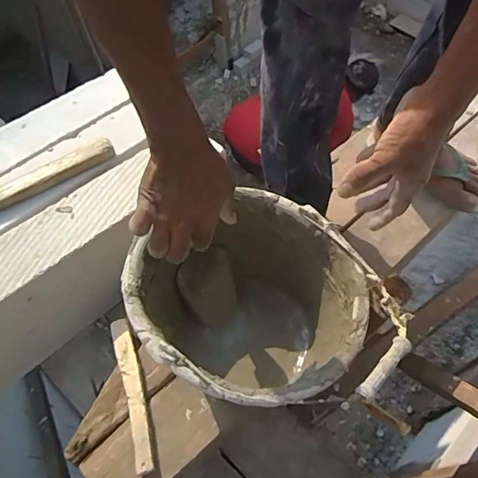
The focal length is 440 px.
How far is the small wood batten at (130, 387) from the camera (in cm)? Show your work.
Edge pixels: (120, 319), (148, 473)
Actual size: about 22.9 cm
Apparent size = sqrt((148 - 120)^2 + (473 - 319)^2) = 157 px
Depth = focal length * actual size / apparent size = 440 * 22.9 / 157 = 64.2 cm
